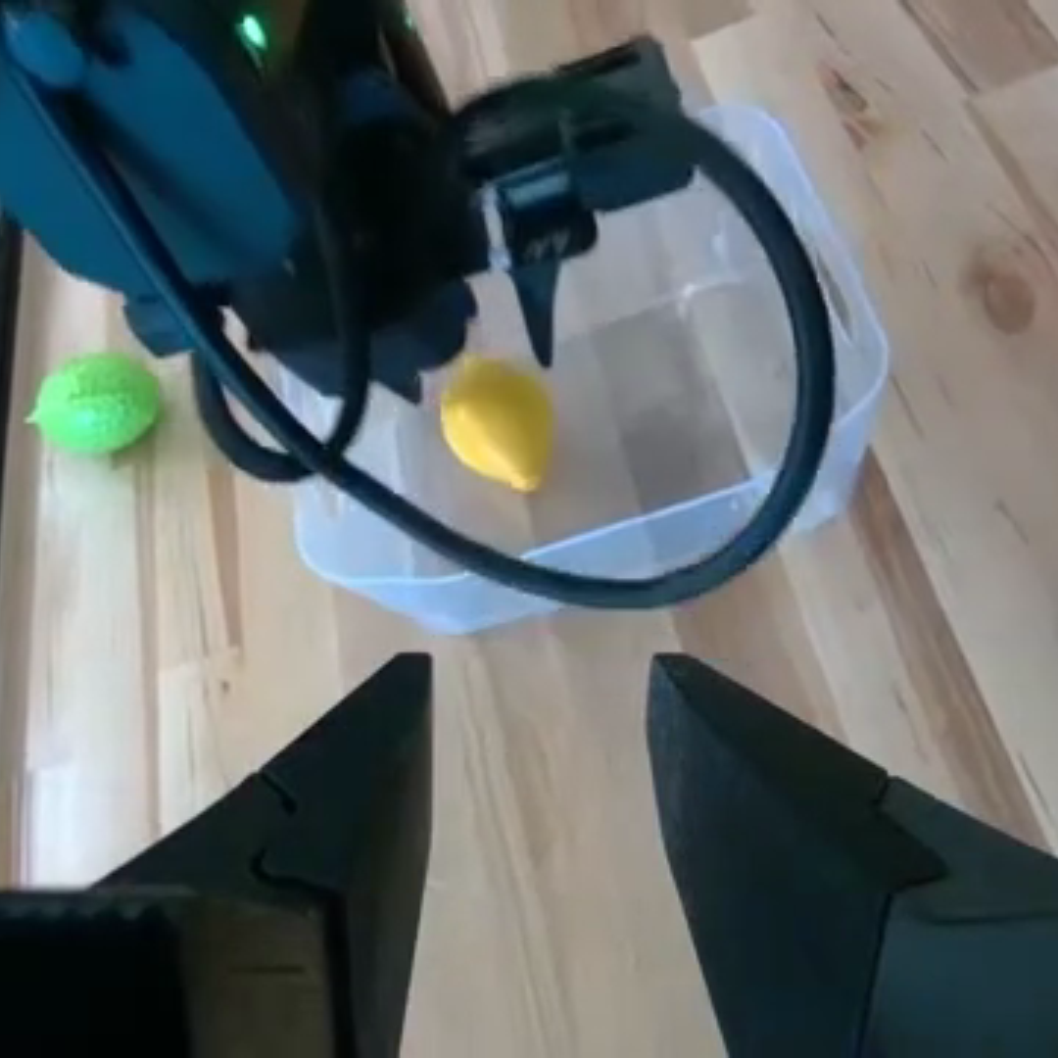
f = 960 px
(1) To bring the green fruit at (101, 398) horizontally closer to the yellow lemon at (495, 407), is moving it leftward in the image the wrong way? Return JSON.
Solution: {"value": "yes"}
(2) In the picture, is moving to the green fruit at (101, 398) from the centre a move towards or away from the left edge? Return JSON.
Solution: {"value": "towards"}
